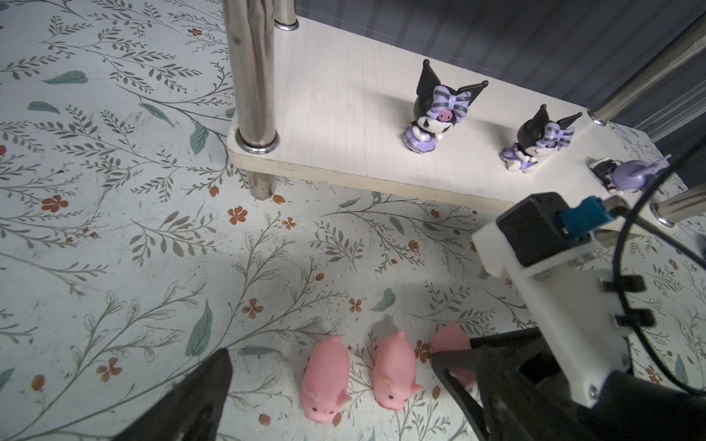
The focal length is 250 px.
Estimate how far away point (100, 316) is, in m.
0.17
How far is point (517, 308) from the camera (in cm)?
26.1
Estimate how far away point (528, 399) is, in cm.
6.9
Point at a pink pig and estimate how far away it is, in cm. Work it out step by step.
Location: (395, 386)
Opposite edges: (372, 377), (416, 366)
Size in pixels = √((416 - 372)² + (377 - 366)²) = 45 px
Real size ≈ 3.4 cm
Distance from the camera = focal length × real size / size in pixels = 250 × 3.4 / 45 = 18.9 cm
